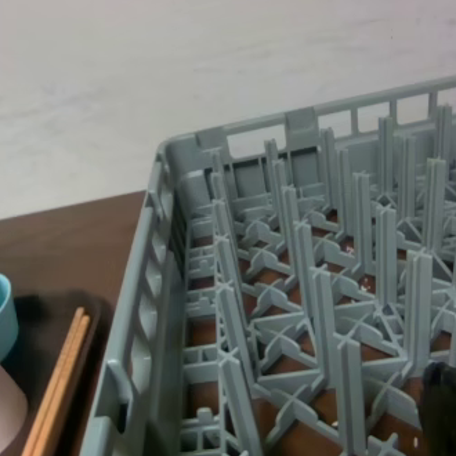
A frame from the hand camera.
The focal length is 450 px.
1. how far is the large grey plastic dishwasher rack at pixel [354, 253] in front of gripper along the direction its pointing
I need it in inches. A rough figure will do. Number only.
11
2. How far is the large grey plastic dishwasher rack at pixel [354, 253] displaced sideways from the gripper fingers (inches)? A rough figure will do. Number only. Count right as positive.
5
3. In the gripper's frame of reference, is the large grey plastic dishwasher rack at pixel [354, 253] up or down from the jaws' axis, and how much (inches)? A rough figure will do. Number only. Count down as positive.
4
